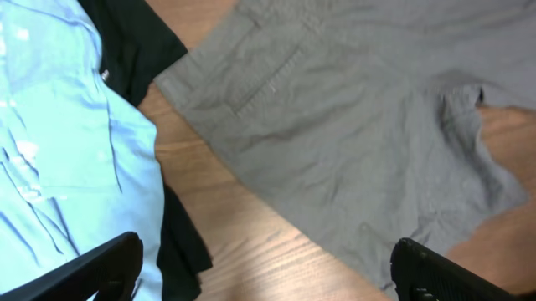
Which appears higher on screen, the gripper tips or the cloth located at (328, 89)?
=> The cloth located at (328, 89) is higher in the picture.
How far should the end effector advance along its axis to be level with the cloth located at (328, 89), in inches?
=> Approx. 12.9 in.
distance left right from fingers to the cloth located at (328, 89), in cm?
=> My estimate is 8.7 cm right.
